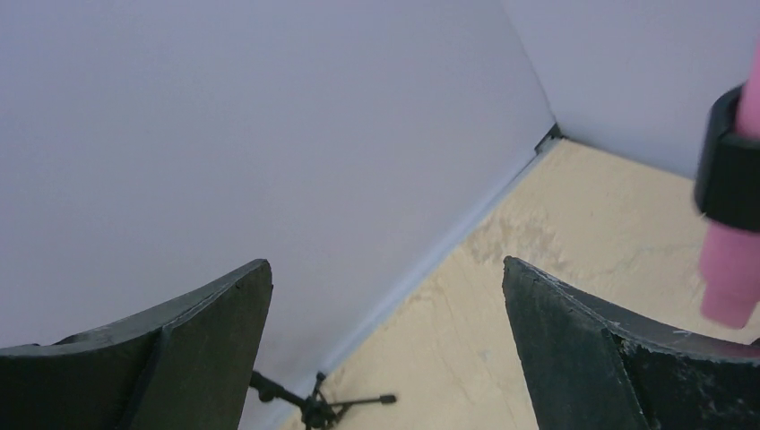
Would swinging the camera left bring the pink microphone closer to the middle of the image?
No

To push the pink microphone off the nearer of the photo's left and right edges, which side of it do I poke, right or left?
Left

